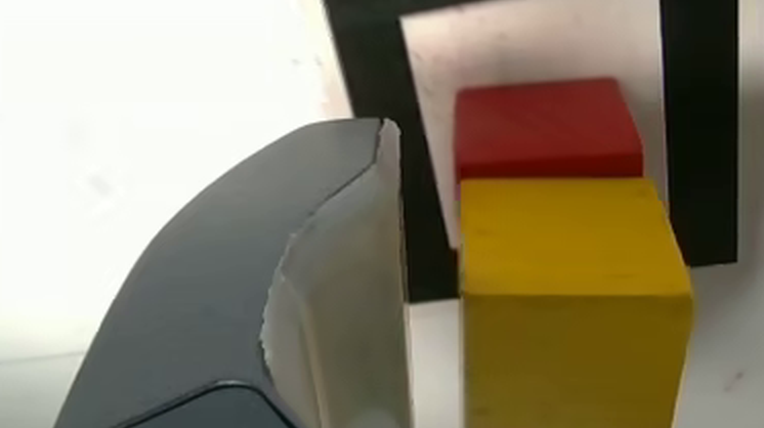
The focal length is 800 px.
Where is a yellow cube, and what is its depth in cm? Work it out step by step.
Pixel: (574, 283)
Edge pixels: (463, 314), (691, 314)
Size in the image = 691 − 463 = 228 px
True size ≈ 3.9 cm
Distance = focal length × true size / size in the image = 800 × 3.9 / 228 = 13.7 cm
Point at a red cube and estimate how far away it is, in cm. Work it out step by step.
Pixel: (552, 127)
Edge pixels: (456, 133), (636, 127)
Size in the image = √((636 − 456)² + (133 − 127)²) = 180 px
True size ≈ 4.0 cm
Distance = focal length × true size / size in the image = 800 × 4.0 / 180 = 17.8 cm
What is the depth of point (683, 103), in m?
0.203
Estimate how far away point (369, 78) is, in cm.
20.5
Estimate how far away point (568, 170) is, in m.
0.171
